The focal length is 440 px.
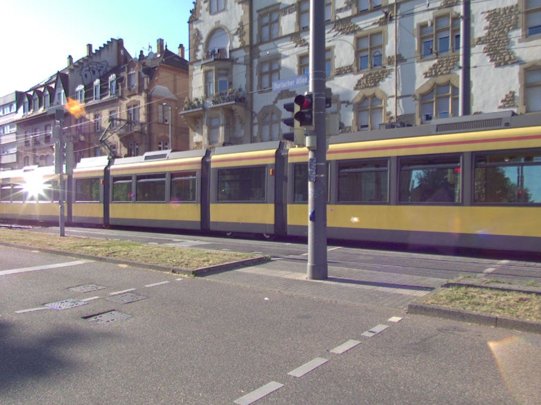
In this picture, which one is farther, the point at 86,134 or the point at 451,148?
the point at 86,134

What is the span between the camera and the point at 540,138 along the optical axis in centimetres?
1025

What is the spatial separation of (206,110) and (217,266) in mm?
27218

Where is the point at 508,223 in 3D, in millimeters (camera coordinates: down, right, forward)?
(476, 5353, 10593)

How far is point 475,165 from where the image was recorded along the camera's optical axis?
11.1m

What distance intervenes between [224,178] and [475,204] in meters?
8.08

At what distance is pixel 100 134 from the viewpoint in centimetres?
4558

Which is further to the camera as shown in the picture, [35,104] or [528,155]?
[35,104]

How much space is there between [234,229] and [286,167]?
296 cm

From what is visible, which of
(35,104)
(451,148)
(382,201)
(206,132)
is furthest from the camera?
(35,104)

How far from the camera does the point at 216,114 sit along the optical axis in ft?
111

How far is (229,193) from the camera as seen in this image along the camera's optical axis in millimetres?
15510

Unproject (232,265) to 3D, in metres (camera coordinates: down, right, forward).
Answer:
(1.26, -0.80, 9.10)

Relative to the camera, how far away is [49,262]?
10.1 m

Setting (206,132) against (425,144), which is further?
(206,132)

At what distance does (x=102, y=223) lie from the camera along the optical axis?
20.3 m

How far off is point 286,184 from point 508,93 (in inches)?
613

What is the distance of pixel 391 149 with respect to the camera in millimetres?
12200

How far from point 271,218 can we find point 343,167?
3218mm

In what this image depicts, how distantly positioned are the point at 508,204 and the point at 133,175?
14256 millimetres

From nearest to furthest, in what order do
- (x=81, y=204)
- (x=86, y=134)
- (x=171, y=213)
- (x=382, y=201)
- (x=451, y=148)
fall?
1. (x=451, y=148)
2. (x=382, y=201)
3. (x=171, y=213)
4. (x=81, y=204)
5. (x=86, y=134)

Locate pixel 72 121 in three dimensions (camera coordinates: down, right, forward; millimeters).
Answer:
(-9130, -22816, 49015)

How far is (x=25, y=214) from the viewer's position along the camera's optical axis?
25.2 metres
